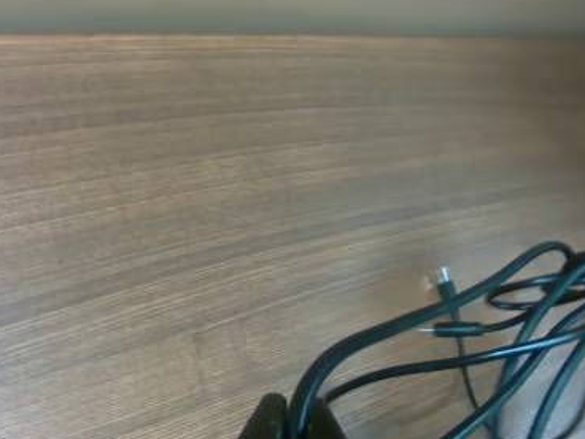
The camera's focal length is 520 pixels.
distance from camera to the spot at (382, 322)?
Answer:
about 432 millimetres
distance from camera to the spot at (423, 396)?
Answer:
about 414 millimetres
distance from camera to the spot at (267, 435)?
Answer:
about 74 millimetres
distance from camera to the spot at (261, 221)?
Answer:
about 434 millimetres
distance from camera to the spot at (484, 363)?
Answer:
about 447 millimetres
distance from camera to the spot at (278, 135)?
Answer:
about 484 millimetres
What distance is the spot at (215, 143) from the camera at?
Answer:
about 453 millimetres
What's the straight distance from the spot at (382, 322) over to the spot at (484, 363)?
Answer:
about 102 millimetres
